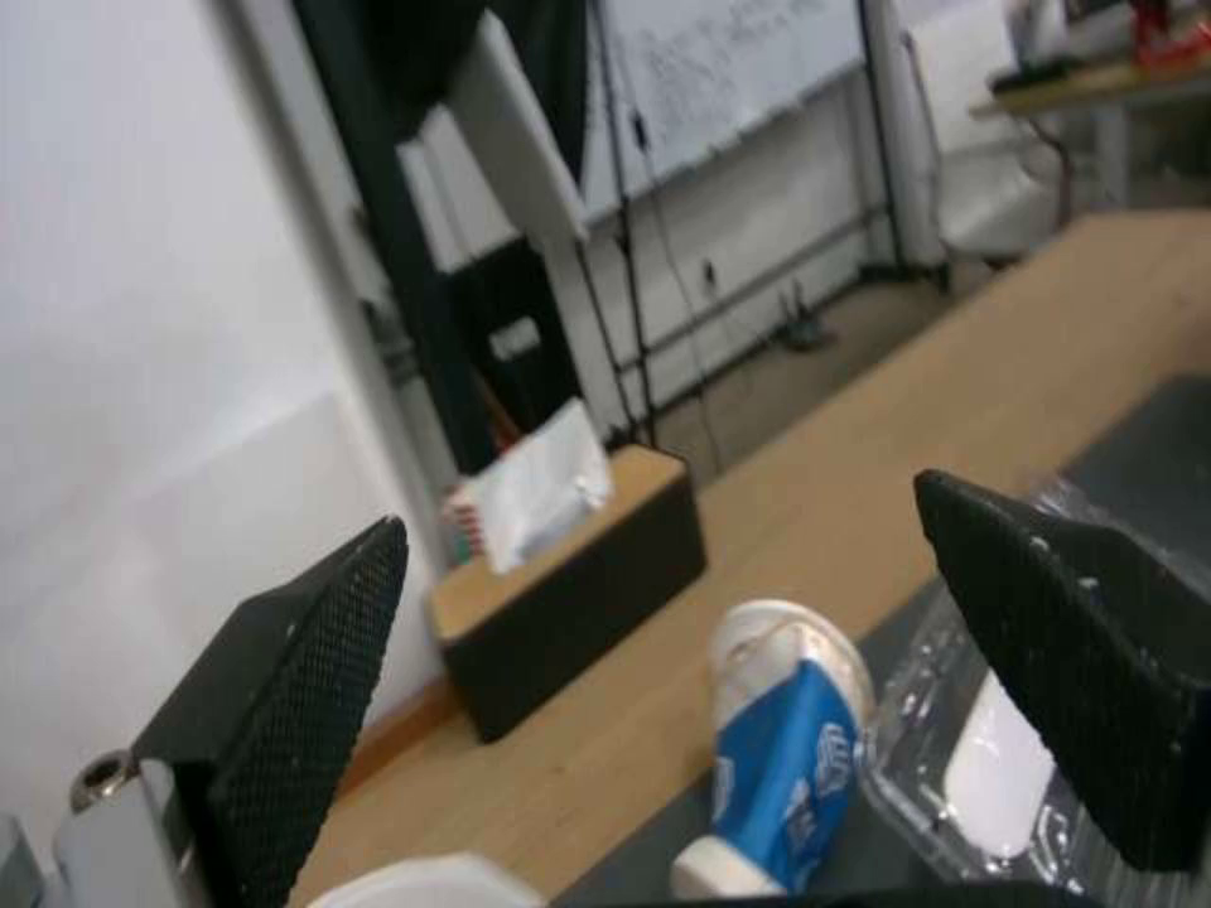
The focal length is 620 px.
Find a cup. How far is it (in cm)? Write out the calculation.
Pixel: (782, 757)
Endpoints: (714, 745), (857, 770)
Apparent size = sqrt((857 - 714)^2 + (770 - 745)^2) = 145 px
Actual size: about 7.4 cm
Distance from the camera = focal length * actual size / apparent size = 620 * 7.4 / 145 = 31.6 cm
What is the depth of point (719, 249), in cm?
275.1
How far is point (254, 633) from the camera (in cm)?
8.4
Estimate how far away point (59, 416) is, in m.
0.421
